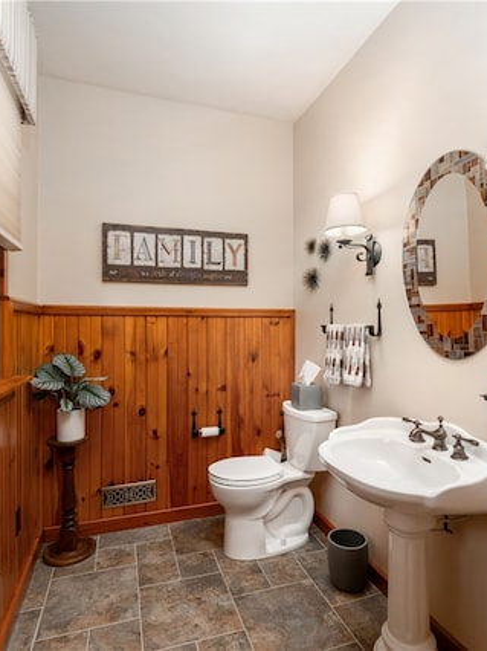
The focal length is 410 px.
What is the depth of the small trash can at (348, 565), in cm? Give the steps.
Edges: (348, 528), (348, 593)
Physical size ≈ 32.5 cm
Size in the image = 593 − 528 = 65 px
Distance = focal length × physical size ÷ size in the image = 410 × 32.5 ÷ 65 = 205.0 cm
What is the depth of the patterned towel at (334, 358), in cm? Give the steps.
Edges: (333, 323), (333, 384)
Physical size ≈ 35.4 cm
Size in the image = 384 − 323 = 61 px
Distance = focal length × physical size ÷ size in the image = 410 × 35.4 ÷ 61 = 237.9 cm
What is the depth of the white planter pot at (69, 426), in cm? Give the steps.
Edges: (70, 409), (70, 443)
Physical size ≈ 18.8 cm
Size in the image = 443 − 409 = 34 px
Distance = focal length × physical size ÷ size in the image = 410 × 18.8 ÷ 34 = 226.7 cm
